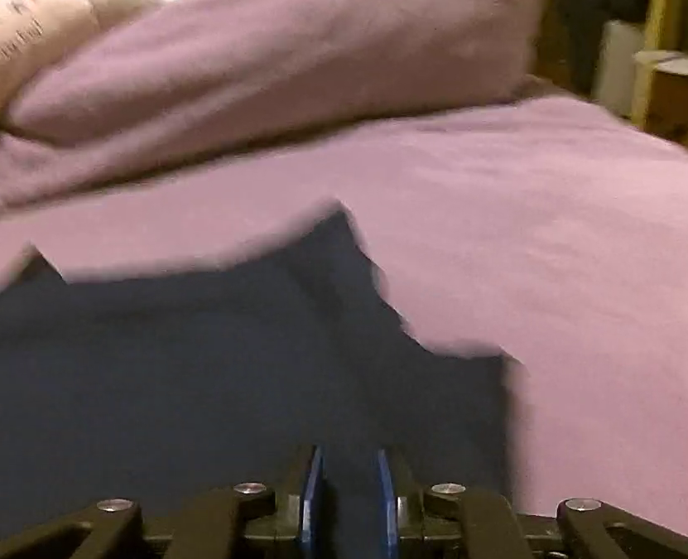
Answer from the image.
So how far away from us is the spot at (x=397, y=556) in this picture (centimeters)?
=> 9.3 cm
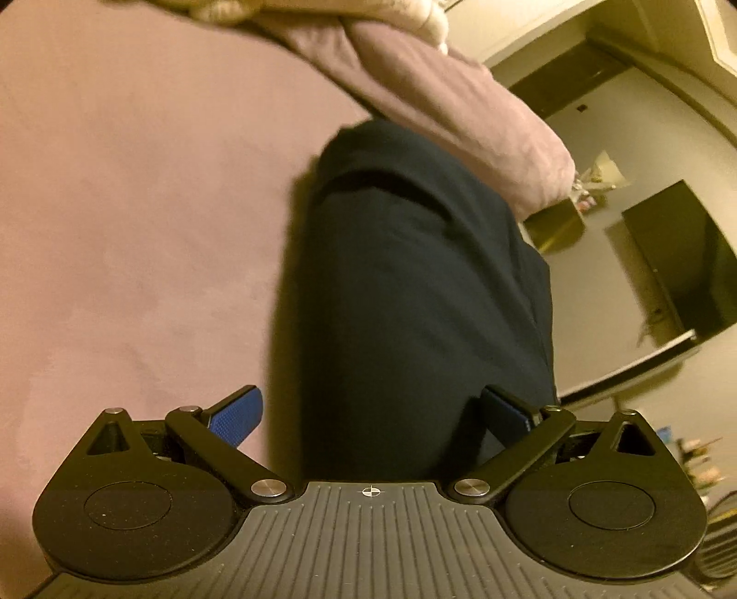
So how far away from us is the spot at (x=274, y=293) in this picture (centimeters)?
=> 21.9 cm
